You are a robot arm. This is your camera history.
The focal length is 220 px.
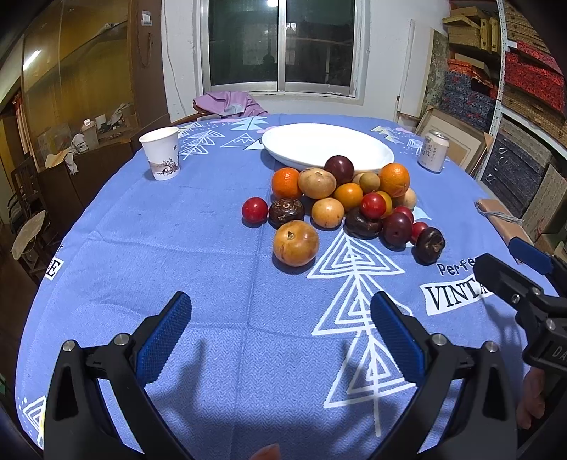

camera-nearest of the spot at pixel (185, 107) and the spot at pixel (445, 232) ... The spot at pixel (445, 232)
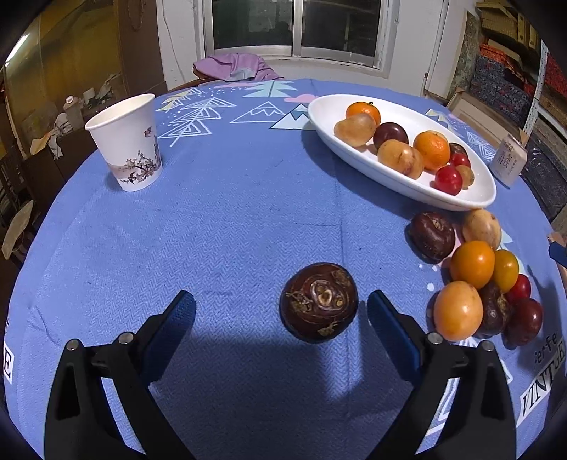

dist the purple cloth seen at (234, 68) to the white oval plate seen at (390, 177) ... 1003 mm
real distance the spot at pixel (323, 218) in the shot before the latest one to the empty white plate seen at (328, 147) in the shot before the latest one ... 257 mm
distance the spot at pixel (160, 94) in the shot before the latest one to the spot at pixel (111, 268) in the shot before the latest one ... 1427 mm
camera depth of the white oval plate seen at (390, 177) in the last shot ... 146 mm
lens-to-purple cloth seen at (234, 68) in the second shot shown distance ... 776 mm
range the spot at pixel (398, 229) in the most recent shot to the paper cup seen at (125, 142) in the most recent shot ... 242 mm
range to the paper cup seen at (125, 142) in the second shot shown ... 142 mm
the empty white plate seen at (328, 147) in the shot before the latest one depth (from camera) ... 434 mm
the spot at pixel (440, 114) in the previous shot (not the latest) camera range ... 1070 mm
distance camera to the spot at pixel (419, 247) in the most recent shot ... 138 mm
